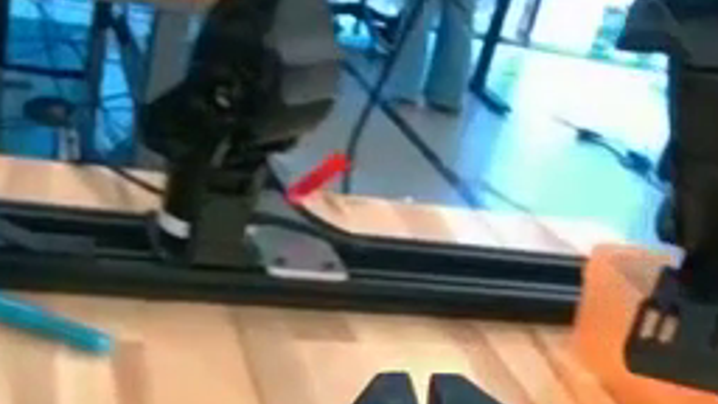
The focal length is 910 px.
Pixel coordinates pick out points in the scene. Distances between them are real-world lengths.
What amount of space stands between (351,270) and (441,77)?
3.751m

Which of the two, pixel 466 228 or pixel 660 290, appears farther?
pixel 466 228

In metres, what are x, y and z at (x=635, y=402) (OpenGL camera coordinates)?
(0.160, -0.116, -0.525)

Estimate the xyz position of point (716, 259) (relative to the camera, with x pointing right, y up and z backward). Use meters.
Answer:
(0.164, -0.027, -0.419)

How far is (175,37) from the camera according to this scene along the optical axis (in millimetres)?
1527

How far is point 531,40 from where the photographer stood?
5.097 meters

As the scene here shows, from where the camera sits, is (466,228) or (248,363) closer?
(248,363)

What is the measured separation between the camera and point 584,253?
727mm

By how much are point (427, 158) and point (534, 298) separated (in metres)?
2.906

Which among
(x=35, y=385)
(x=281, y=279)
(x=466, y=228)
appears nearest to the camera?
(x=35, y=385)

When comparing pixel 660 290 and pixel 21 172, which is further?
pixel 21 172

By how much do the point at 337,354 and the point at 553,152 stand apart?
3652 mm

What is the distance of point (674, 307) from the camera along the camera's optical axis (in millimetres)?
411

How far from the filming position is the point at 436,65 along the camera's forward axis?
4.260 m

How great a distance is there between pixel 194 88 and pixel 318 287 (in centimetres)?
13.9

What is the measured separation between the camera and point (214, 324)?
0.509 metres

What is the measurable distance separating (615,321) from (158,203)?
11.92 inches

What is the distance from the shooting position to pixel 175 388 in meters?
0.446

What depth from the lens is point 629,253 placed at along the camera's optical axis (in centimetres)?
59.0

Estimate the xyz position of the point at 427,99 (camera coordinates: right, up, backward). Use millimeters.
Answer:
(312, 463, -4250)

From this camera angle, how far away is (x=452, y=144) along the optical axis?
3767mm

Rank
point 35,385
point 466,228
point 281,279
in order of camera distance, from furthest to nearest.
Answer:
point 466,228 > point 281,279 > point 35,385
